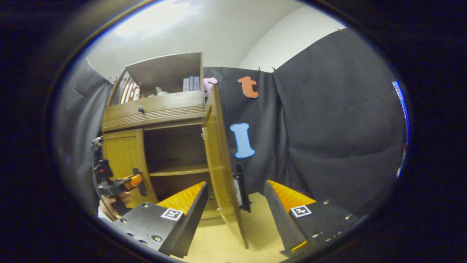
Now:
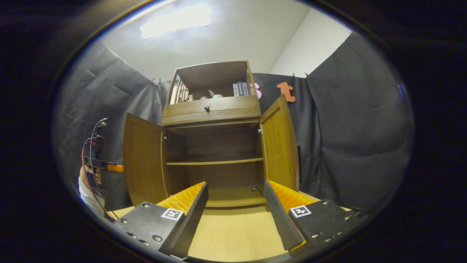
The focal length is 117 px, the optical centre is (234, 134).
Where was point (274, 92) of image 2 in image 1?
[234, 88]
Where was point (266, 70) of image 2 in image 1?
[234, 65]
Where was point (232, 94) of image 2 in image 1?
[180, 90]
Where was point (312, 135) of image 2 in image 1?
[277, 134]
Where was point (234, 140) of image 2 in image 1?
[184, 144]
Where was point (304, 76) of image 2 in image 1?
[271, 70]
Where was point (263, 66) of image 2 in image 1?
[231, 61]
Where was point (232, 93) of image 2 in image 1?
[181, 89]
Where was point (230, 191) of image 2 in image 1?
hidden
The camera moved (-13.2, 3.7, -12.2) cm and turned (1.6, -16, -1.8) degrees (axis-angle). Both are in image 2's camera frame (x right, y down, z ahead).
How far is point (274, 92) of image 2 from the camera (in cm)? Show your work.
Same point in image 1: (234, 88)
Lens distortion: too large to triangulate
Estimated depth ~ 112.5 cm
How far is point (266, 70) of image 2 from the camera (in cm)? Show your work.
Same point in image 1: (234, 65)
Lens distortion: too large to triangulate
Estimated depth ~ 266.9 cm
